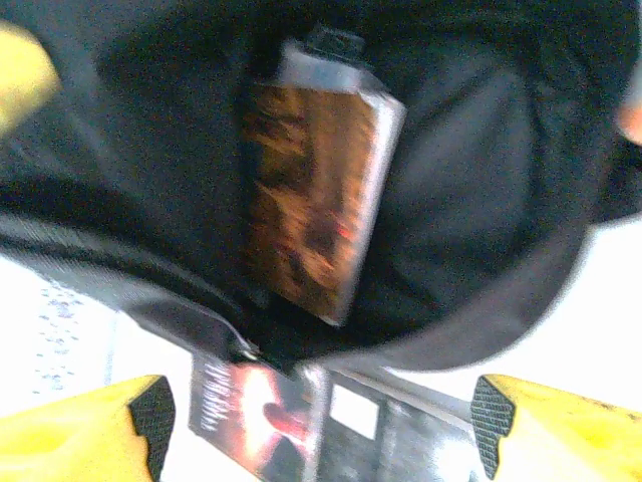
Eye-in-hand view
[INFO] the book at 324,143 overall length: 160 mm
